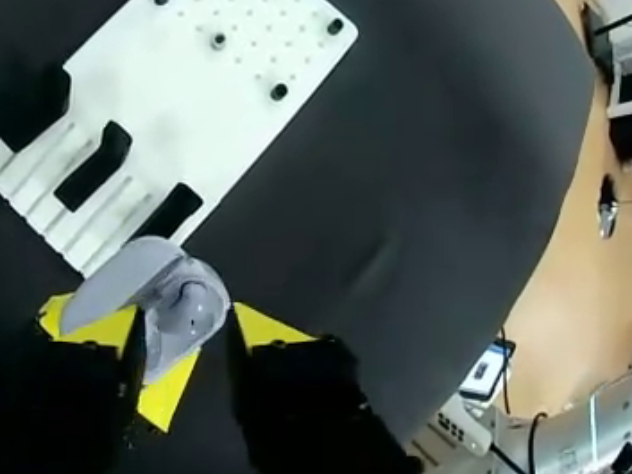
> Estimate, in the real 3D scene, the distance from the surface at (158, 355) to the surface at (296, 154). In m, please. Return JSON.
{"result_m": 0.211}
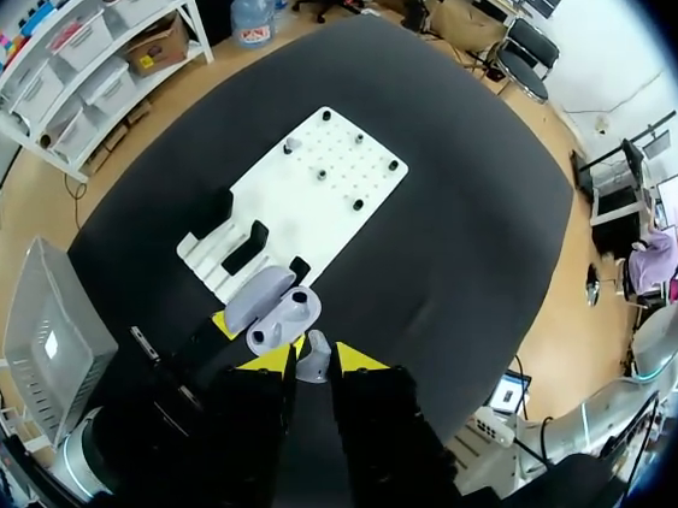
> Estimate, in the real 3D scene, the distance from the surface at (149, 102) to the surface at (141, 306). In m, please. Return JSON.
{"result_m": 1.591}
